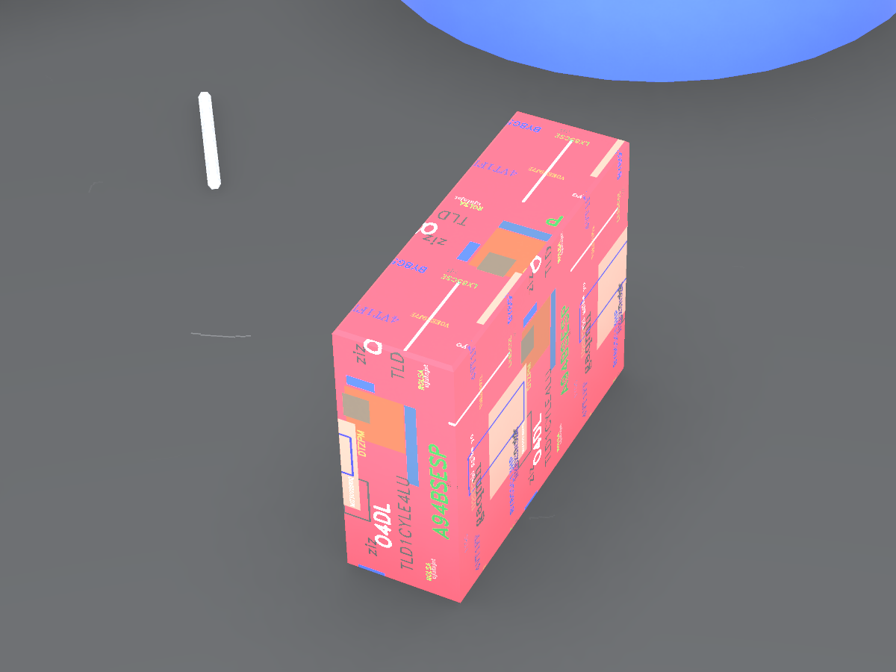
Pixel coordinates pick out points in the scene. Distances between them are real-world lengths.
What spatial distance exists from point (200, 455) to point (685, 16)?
186 millimetres

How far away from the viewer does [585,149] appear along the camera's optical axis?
561 mm

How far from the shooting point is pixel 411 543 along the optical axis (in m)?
0.545

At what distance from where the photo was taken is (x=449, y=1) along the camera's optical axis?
0.706m

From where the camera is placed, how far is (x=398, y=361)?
0.513 meters

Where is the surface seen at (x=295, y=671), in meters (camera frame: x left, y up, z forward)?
(0.031, -0.069, 0.536)

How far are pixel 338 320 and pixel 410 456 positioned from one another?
9.9 cm

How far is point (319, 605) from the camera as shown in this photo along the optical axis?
550 millimetres

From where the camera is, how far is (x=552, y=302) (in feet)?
1.796

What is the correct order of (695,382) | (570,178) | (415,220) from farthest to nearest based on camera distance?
(415,220), (695,382), (570,178)

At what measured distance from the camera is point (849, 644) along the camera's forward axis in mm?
539

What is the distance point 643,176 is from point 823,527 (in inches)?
5.17

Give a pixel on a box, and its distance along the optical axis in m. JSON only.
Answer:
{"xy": [482, 354], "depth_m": 0.519}

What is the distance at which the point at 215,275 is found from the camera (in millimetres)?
636

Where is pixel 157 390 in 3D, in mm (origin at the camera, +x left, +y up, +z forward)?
(67, -13, 604)

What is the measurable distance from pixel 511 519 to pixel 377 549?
0.032 metres

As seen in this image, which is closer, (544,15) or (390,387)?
(390,387)

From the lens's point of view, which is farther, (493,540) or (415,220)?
(415,220)
